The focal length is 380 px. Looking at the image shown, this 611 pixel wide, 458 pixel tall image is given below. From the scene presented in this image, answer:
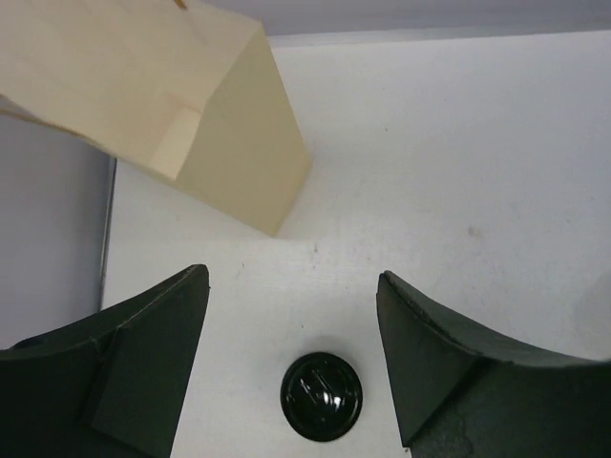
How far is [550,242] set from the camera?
44.7 cm

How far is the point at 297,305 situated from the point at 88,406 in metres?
0.41

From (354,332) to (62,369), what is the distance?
1.401ft

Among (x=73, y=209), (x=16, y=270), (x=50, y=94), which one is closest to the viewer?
(x=50, y=94)

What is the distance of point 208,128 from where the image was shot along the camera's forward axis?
232 mm

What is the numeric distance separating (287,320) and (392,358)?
14.46 inches

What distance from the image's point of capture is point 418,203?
476 mm

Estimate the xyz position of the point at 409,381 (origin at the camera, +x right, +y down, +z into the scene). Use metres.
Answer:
(0.029, 0.040, 0.101)

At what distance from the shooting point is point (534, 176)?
0.46 metres

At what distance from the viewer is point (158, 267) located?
0.51 metres

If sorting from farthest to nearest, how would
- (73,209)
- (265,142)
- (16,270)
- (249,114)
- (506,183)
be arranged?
1. (73,209)
2. (506,183)
3. (16,270)
4. (265,142)
5. (249,114)

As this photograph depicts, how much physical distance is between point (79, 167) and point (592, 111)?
2.215 feet

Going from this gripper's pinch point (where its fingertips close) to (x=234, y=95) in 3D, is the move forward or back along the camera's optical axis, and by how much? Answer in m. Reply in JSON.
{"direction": "forward", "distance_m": 0.093}

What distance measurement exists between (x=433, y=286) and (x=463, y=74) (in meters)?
0.28

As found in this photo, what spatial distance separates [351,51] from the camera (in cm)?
52.2

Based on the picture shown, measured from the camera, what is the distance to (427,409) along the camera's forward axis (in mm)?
86

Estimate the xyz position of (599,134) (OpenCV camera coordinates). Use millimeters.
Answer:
(365, -123, 458)

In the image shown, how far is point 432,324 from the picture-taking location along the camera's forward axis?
3.50 inches

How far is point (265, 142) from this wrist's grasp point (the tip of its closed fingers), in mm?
202

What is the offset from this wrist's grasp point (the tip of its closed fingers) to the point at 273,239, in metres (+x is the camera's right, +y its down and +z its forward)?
(-0.034, -0.010, 0.347)

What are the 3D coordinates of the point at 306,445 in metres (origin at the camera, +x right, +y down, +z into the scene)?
(0.004, 0.256, 0.451)

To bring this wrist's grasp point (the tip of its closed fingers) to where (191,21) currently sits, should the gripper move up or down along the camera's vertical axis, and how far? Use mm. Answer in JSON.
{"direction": "up", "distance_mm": 167}

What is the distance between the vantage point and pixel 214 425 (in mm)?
470

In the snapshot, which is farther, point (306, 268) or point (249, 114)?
point (306, 268)

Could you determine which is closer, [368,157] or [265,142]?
[265,142]

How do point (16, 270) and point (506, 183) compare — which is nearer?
point (16, 270)

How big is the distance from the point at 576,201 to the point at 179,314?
19.73 inches
